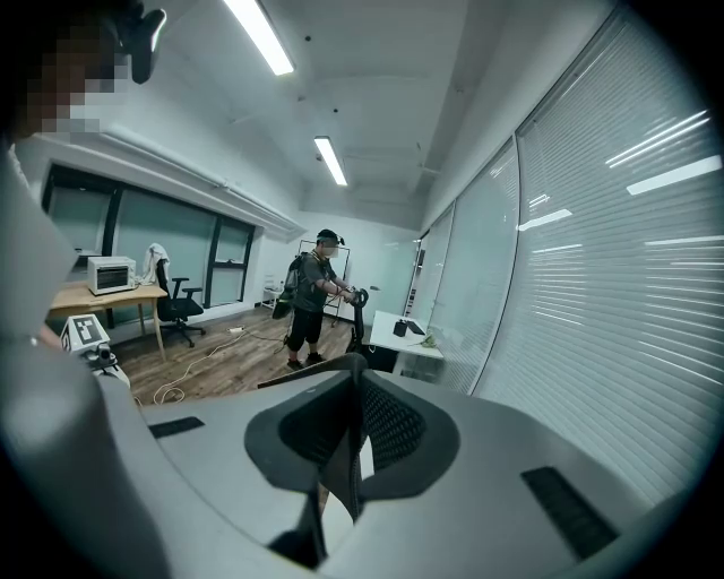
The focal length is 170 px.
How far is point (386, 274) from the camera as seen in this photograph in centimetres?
414.9

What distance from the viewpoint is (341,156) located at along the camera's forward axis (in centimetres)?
305.4

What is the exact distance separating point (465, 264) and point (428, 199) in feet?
10.012

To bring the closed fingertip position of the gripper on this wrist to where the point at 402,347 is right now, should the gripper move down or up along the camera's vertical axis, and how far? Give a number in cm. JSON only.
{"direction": "down", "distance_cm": 43.9}

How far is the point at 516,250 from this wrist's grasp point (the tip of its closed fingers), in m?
1.047

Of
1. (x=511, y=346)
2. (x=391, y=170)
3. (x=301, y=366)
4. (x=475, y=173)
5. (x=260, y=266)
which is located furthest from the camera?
(x=260, y=266)

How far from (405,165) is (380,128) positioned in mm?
1076

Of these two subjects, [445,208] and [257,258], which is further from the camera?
[257,258]

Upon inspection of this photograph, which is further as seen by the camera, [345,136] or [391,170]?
[391,170]

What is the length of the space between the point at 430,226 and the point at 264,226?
3.525m

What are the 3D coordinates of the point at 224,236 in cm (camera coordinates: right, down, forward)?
(-268.5, -98.6, 279.6)

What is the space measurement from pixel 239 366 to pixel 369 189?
4.682 m

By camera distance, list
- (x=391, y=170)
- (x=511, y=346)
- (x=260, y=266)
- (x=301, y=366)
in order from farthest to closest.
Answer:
(x=260, y=266) → (x=391, y=170) → (x=301, y=366) → (x=511, y=346)

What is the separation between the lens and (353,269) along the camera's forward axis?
4244 millimetres

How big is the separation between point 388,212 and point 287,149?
9.087 feet

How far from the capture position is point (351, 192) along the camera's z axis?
14.065 ft

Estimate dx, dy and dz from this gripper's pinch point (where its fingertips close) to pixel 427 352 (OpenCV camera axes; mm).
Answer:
(545, 478, 1179)

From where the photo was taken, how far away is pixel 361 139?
2482 millimetres

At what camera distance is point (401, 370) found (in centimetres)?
143.3

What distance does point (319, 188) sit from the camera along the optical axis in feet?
14.431

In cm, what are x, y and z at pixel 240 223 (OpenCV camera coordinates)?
(-253.9, -134.3, 307.0)

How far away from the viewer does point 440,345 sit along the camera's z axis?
1.423 meters

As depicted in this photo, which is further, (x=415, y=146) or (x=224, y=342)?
(x=415, y=146)

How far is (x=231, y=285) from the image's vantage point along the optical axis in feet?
10.695

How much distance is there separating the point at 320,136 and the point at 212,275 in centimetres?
303.9

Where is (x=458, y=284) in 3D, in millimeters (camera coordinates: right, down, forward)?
(851, -20, 1367)

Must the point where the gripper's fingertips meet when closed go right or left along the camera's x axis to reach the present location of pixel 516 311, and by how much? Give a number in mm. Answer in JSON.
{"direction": "right", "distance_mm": 747}
